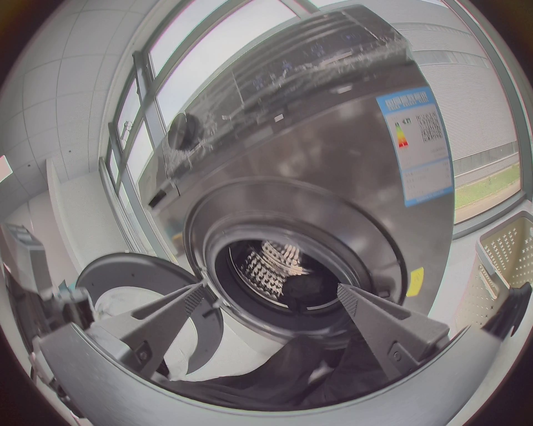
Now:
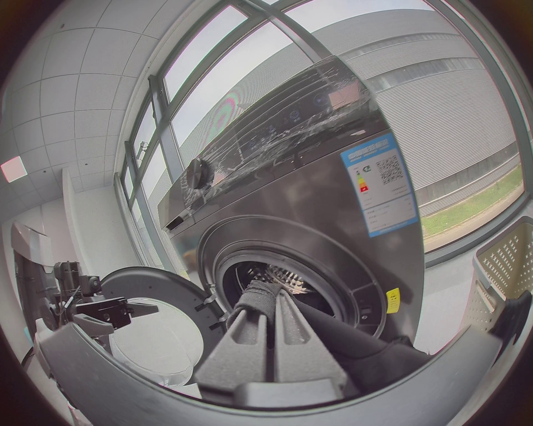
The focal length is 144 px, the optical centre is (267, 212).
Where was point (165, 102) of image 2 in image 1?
[151, 77]
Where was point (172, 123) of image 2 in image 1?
[158, 99]
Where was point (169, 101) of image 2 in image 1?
[154, 76]
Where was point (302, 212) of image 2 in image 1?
[324, 170]
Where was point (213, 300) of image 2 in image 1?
[206, 285]
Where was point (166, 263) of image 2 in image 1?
[157, 248]
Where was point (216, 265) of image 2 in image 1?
[207, 246]
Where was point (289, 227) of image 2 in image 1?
[304, 192]
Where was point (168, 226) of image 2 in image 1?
[150, 204]
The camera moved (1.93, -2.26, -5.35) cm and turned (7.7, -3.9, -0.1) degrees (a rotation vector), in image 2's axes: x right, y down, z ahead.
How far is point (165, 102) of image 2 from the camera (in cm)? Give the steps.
Match in image 1: (151, 77)
Lens distortion: too large to triangulate
Estimated depth ≈ 122.3 cm
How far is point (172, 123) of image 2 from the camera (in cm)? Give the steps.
Match in image 1: (158, 99)
Lens distortion: too large to triangulate
Estimated depth ≈ 129.7 cm
